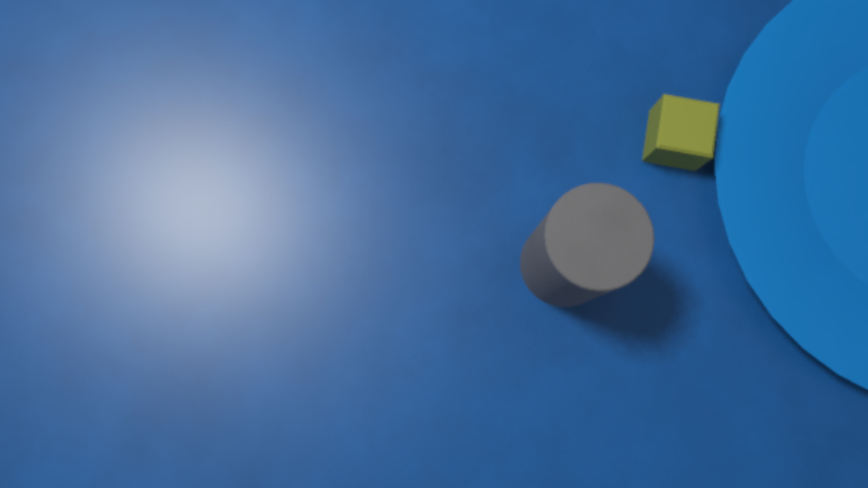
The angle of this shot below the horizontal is 81 deg.
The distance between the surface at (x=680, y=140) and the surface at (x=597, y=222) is 99 millimetres.
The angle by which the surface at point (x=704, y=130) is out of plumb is 90 deg.
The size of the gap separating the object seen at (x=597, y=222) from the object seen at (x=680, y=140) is 49 millimetres.
